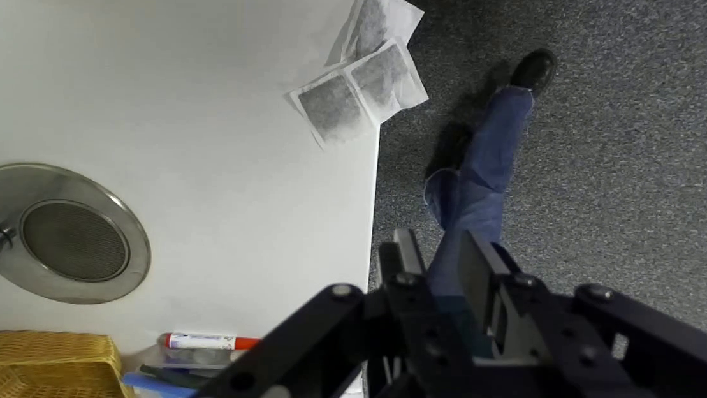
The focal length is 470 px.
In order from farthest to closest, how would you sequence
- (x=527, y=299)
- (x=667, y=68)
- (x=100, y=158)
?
(x=667, y=68)
(x=100, y=158)
(x=527, y=299)

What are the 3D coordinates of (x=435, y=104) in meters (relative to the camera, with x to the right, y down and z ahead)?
(0.297, -0.340, 1.685)

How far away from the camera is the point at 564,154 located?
1806 millimetres

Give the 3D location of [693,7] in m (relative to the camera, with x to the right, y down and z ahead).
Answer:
(1.101, -0.621, 1.509)

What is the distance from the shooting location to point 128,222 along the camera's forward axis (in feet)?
1.92

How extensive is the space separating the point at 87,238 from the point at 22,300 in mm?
174

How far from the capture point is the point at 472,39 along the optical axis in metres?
1.57

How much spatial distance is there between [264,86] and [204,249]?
0.788ft

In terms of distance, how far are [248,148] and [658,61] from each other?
164.7 centimetres

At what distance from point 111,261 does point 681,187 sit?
82.30 inches

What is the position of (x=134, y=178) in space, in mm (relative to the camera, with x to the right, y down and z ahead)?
(-257, -23, 554)

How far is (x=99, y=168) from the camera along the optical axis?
546 millimetres

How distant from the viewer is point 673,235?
2014 mm

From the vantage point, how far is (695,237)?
201.8cm

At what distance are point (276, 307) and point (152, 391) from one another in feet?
0.92

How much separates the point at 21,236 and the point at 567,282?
2.16m

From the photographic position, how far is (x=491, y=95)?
1.68 metres

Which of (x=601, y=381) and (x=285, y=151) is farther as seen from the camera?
(x=285, y=151)

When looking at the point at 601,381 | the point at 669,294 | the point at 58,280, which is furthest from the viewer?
the point at 669,294

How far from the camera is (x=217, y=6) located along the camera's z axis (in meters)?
0.45

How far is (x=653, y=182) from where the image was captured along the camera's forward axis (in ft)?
6.15

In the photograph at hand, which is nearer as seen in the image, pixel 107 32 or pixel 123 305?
pixel 107 32

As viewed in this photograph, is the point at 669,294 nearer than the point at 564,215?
No
